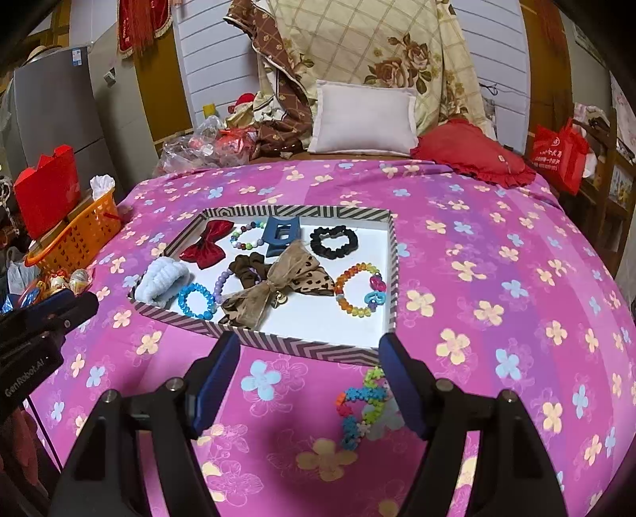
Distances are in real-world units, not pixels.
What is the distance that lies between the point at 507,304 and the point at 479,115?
0.875 m

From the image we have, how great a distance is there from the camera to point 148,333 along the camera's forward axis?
261 mm

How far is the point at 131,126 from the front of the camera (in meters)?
1.071

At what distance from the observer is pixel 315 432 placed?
0.551 ft

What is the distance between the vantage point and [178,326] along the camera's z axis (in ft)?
0.850

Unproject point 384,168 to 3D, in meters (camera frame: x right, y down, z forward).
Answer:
(0.173, -0.231, 0.485)

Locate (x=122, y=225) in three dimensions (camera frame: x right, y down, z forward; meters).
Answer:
(-0.523, -0.132, 0.535)

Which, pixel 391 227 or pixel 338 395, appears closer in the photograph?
pixel 338 395

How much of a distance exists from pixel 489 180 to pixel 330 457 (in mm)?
680

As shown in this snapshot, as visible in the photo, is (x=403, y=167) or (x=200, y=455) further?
(x=403, y=167)

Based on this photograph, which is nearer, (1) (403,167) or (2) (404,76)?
(1) (403,167)

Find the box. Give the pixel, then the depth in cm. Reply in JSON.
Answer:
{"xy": [301, 348], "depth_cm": 20.6}

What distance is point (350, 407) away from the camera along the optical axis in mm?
180

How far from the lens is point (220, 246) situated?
37.4 centimetres

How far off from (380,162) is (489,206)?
30.5 centimetres

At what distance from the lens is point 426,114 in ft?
2.430

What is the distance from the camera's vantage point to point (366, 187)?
47.2 cm

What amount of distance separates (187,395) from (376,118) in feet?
3.103

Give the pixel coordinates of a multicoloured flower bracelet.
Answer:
[361, 405]
